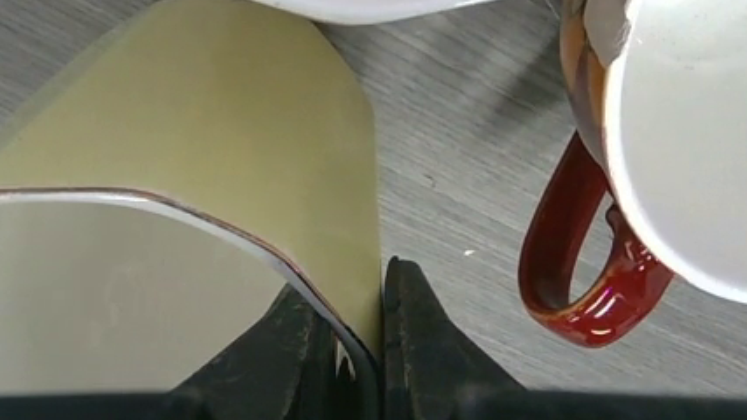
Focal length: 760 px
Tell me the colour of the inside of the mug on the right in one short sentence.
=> The inside of the mug is white.
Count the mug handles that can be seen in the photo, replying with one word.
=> One
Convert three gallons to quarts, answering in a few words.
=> Twelve quarts
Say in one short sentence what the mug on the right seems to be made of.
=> It seems to be made of glazed ceramic.
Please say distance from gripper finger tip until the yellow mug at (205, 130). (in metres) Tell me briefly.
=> The yellow mug at (205, 130) sits 0.047 metres from the gripper's fingertips.
